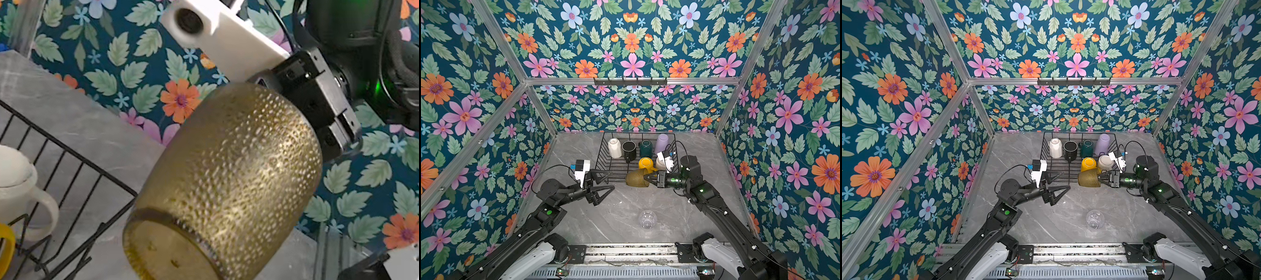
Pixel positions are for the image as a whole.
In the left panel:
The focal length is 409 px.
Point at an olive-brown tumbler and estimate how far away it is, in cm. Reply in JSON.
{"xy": [223, 193], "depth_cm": 16.1}
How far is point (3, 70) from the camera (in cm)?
76.3
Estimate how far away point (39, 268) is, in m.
0.421
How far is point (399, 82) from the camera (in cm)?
32.1
